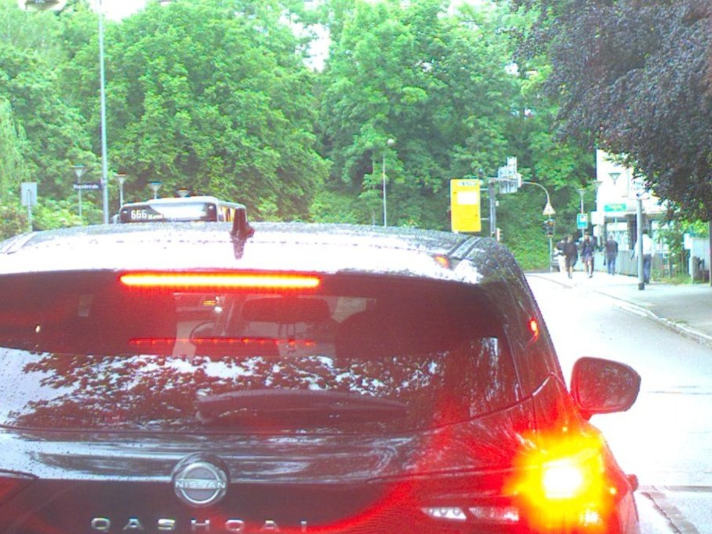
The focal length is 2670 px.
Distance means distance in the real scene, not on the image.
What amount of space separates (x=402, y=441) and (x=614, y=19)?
5299cm

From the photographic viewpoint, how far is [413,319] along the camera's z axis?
17.2ft

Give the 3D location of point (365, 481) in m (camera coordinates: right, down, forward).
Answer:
(0.02, 0.41, 5.16)

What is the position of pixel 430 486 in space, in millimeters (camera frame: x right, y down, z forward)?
(143, 422, 5167)

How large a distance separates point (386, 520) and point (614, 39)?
2121 inches

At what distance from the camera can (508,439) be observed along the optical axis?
5.18m

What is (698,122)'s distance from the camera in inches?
2173

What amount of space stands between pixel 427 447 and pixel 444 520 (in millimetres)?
172

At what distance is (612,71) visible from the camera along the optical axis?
59051mm

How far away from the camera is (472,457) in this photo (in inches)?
205

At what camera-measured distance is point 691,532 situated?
48.7 feet

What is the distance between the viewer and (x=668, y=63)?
62870 millimetres

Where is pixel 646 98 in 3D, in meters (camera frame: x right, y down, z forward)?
(7.18, -4.15, 65.96)

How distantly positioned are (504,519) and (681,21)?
53.9 m

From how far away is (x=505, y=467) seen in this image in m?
5.14

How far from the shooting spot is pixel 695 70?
54307 millimetres

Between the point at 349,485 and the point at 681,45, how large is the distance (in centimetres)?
5459
